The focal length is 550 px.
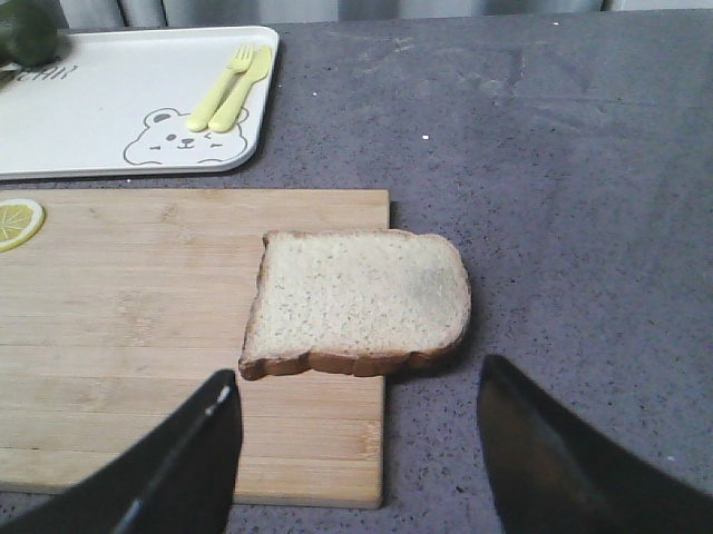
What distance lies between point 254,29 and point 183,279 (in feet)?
1.275

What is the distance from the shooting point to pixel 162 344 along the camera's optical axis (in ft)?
1.140

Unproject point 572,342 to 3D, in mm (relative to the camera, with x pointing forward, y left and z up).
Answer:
(350, -139, -56)

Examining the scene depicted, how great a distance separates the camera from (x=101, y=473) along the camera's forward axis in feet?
0.253

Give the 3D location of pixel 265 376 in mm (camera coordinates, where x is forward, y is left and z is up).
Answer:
(329, 52, -73)

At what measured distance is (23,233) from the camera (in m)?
0.417

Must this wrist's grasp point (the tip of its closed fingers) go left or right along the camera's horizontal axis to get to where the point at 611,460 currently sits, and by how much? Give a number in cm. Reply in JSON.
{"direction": "right", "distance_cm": 3.2}

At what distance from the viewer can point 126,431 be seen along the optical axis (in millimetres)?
309

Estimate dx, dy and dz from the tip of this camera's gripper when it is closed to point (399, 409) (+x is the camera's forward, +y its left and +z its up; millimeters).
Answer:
(209, -25, -60)

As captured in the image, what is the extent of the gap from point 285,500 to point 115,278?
0.199m

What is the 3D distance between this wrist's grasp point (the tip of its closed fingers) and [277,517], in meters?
0.206

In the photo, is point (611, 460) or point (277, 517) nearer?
point (611, 460)

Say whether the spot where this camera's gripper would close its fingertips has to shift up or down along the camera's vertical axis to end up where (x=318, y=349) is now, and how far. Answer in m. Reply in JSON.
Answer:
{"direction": "down", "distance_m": 0.024}

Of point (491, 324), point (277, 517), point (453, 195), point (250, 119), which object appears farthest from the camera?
point (250, 119)

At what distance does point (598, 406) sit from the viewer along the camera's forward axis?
0.320 meters

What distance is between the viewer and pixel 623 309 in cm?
36.4

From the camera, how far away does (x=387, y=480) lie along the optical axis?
0.297 metres

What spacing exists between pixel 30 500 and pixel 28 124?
1.284 ft

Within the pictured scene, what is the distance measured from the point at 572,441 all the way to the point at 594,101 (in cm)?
52.4

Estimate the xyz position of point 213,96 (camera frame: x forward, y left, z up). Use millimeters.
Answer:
(554, 140, 159)

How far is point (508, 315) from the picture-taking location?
1.203 ft

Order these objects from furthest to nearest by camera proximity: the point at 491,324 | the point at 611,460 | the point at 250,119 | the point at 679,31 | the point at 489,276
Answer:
the point at 679,31, the point at 250,119, the point at 489,276, the point at 491,324, the point at 611,460

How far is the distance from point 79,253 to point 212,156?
0.483 ft

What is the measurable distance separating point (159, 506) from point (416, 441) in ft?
0.837

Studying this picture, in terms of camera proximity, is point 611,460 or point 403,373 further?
point 403,373

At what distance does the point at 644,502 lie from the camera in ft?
0.209

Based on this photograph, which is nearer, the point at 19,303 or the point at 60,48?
the point at 19,303
